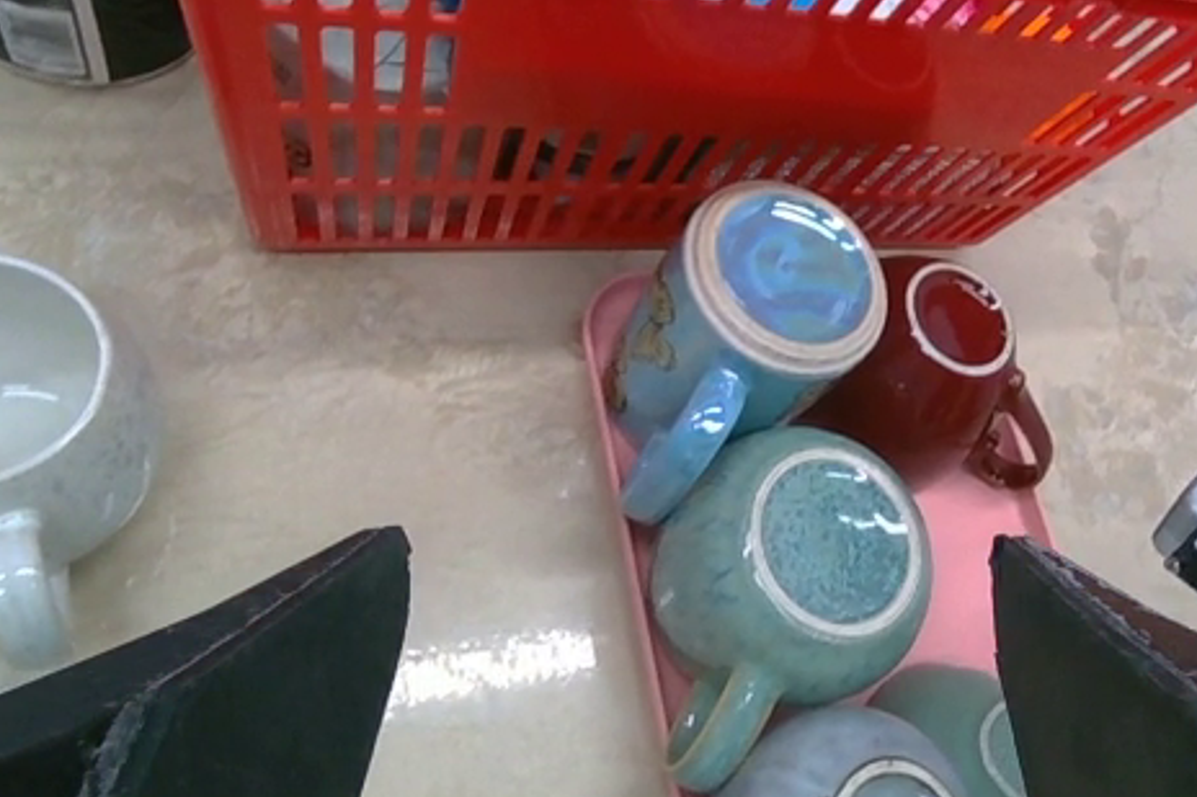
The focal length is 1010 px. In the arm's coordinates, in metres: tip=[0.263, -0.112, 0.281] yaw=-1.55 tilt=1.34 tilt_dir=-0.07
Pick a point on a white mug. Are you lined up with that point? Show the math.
White mug: pixel (1, 421)
Where the gripper would land, going straight down: (460, 768)
Gap right in the image ≈ -0.176 m
Gap up in the image ≈ 0.109 m
Image right, in the arm's axes = (cos(yaw), sin(yaw)) = (cos(-1.55), sin(-1.55)) = (0.021, -1.000)
Image up, in the arm's axes = (-sin(yaw), cos(yaw)) = (1.000, 0.021)
Move = gap right * image right + gap up * image up = -0.176 * (0.021, -1.000) + 0.109 * (1.000, 0.021) = (0.105, 0.178) m
Goal = tip + move = (0.263, -0.112) + (0.105, 0.178) = (0.368, 0.066) m
Length of the move = sqrt(0.105^2 + 0.178^2) = 0.207 m
Lined up (within 0.02 m)? 0.207 >= 0.02, so no
